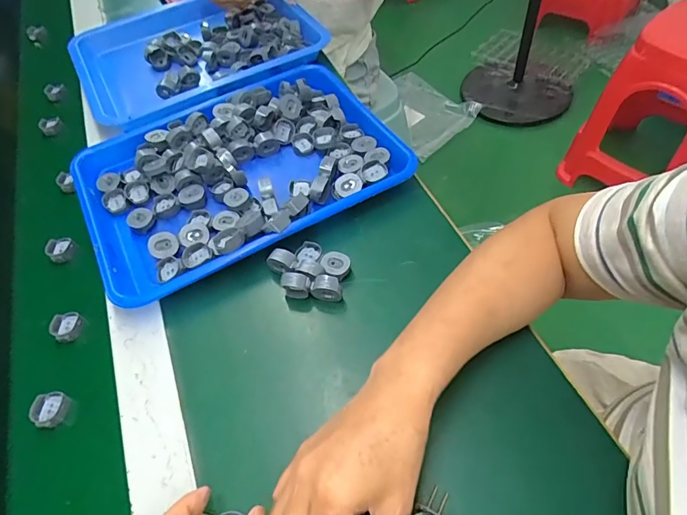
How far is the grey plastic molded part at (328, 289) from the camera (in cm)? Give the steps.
Opposite edges: (310, 288), (342, 288)
Real span ~ 2.9 cm
Span in pixels = 342 - 310 = 32 px
Focal length ~ 460 px
Distance = focal length * real span / span in pixels = 460 * 2.9 / 32 = 41.7 cm
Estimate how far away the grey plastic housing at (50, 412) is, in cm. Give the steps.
Opposite edges: (29, 409), (70, 409)
Real span ~ 3.5 cm
Span in pixels = 70 - 29 = 41 px
Distance = focal length * real span / span in pixels = 460 * 3.5 / 41 = 39.3 cm
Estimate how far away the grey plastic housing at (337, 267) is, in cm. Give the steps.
Opposite edges: (322, 256), (350, 271)
Real span ~ 3.1 cm
Span in pixels = sqrt((350 - 322)**2 + (271 - 256)**2) = 32 px
Distance = focal length * real span / span in pixels = 460 * 3.1 / 32 = 44.6 cm
